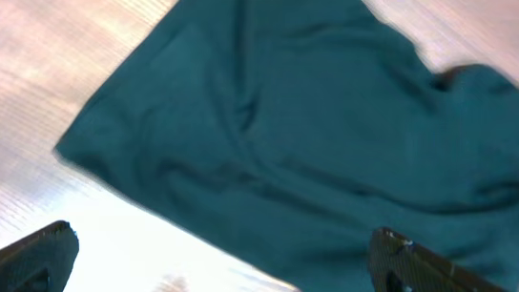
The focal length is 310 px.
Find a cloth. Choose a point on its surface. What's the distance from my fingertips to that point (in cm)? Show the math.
Where the fingertips would meet: at (219, 238), depth ≈ 9.5 cm
Cloth: at (273, 124), depth ≈ 39.2 cm
Forward = object depth − fingertip depth = 39.2 − 9.5 = 29.7 cm
Right of the fingertips ≈ 6.5 cm
Down from the fingertips ≈ -3.9 cm
Total distance = √(forward² + right² + down²) = √(29.7² + 6.5² + (-3.9)²) = 30.7 cm
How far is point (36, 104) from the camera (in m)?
0.344
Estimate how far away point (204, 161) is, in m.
0.374
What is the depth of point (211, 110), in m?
0.376
